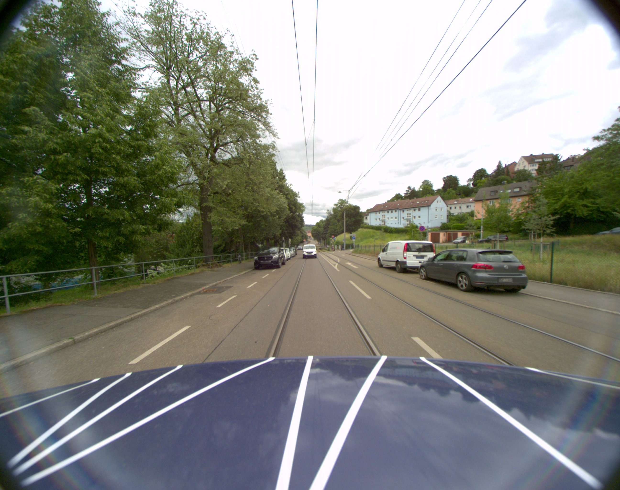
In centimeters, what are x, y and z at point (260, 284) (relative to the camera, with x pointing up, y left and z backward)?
(-174, 240, -1024)

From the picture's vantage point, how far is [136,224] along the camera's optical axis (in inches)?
301

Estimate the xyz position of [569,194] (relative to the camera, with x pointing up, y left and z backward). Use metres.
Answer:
(8.28, -40.24, -33.93)

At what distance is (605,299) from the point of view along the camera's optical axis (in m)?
6.40

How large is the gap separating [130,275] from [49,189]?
60.7ft

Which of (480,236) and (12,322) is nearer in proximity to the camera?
(12,322)

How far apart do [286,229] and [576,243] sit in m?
43.5

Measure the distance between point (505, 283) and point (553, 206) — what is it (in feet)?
146

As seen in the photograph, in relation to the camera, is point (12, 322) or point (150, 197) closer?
point (12, 322)

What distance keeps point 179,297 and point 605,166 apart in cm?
4205

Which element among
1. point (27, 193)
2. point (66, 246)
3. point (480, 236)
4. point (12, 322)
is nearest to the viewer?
point (12, 322)

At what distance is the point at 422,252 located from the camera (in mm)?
12332

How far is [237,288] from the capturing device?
9.50 metres

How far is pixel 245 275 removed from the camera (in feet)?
46.7

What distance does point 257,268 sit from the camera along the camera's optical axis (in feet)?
53.7

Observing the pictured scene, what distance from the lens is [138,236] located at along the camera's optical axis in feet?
24.5

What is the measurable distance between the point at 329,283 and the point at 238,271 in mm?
8053

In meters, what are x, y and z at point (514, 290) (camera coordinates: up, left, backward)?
(-1.26, -6.02, -6.44)

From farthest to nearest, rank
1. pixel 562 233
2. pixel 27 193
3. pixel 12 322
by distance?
pixel 562 233 → pixel 27 193 → pixel 12 322

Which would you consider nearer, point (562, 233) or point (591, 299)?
point (591, 299)

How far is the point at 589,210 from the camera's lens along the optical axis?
3408cm

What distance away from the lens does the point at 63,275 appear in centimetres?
728

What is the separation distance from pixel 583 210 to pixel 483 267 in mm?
43015
